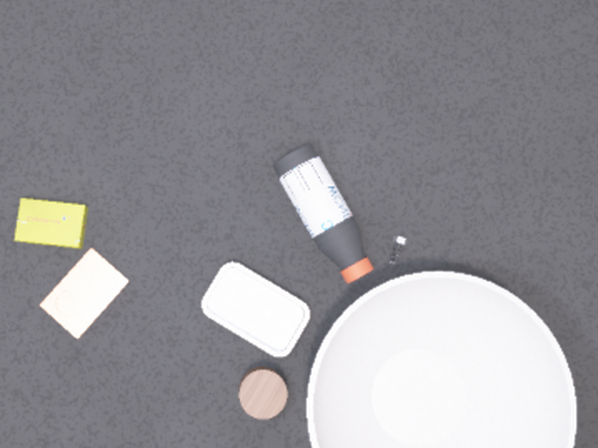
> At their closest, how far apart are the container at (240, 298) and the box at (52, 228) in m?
0.131
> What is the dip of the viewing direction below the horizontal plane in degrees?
83
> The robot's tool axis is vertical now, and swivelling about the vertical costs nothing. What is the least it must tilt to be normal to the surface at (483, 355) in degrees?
48
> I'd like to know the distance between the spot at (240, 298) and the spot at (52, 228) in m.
0.196
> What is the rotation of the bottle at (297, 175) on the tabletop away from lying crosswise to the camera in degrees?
61
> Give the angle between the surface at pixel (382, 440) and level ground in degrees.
42
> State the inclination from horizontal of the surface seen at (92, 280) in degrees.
0
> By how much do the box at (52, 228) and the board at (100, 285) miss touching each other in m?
0.007
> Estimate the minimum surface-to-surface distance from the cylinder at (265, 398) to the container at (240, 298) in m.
0.013
